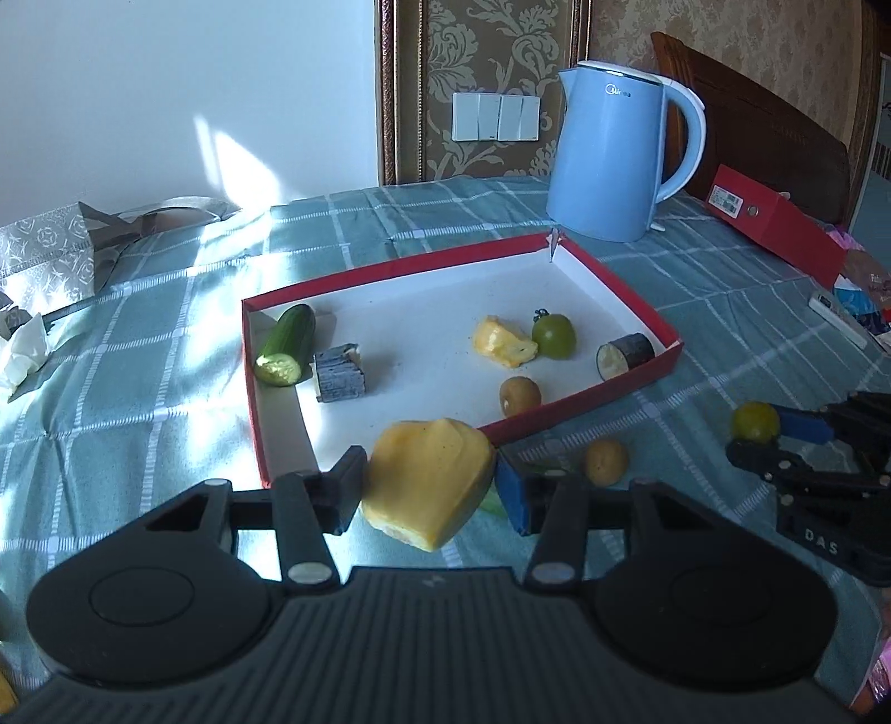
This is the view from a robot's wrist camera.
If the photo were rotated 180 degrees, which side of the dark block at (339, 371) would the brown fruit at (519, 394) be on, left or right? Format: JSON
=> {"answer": "left"}
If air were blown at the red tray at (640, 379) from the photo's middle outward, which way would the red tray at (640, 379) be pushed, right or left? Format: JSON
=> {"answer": "right"}
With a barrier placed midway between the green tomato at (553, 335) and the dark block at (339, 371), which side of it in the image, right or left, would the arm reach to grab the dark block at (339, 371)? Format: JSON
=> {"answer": "left"}
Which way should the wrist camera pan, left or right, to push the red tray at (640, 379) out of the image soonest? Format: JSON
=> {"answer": "left"}
